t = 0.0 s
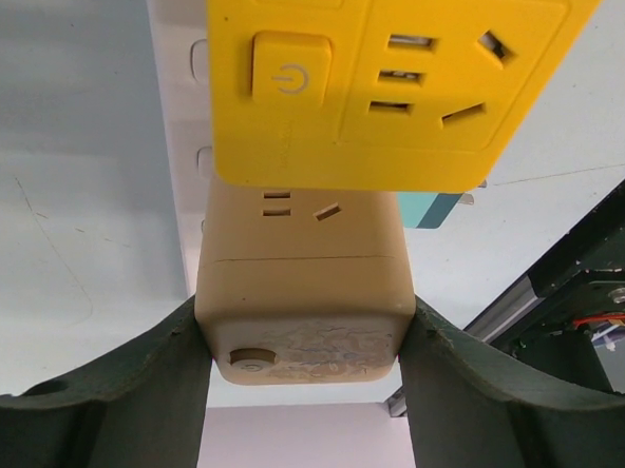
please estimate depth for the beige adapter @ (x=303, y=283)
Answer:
11.1 cm
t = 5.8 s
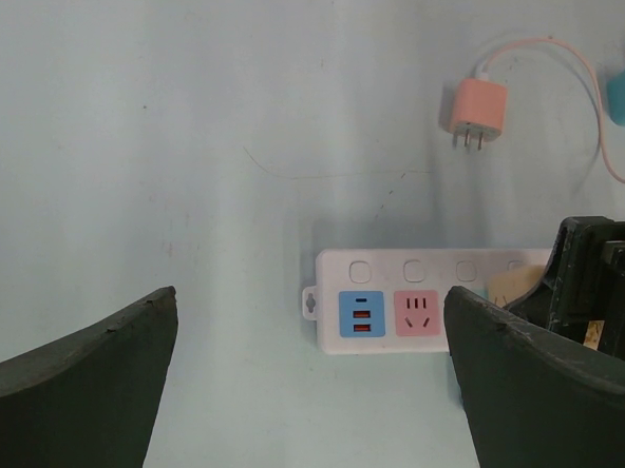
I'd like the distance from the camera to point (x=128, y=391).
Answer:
10.9 cm
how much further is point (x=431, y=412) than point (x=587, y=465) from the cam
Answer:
28.0 cm
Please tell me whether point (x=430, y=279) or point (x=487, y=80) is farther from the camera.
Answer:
Point (x=487, y=80)
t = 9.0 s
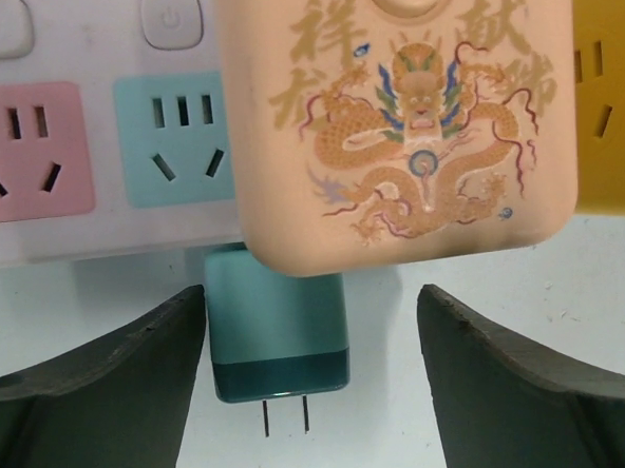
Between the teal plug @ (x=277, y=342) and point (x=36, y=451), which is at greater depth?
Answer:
The teal plug @ (x=277, y=342)
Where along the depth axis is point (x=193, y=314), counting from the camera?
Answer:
13.6 cm
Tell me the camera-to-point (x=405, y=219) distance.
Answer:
7.0 cm
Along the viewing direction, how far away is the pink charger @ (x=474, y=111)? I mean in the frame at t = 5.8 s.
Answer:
38.8 cm
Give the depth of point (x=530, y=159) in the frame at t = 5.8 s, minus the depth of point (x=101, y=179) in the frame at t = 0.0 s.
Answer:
19.6 cm
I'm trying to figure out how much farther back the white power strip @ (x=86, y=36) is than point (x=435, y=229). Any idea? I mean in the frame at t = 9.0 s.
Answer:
4.4 cm
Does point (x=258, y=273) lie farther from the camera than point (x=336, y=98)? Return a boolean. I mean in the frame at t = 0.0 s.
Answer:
True
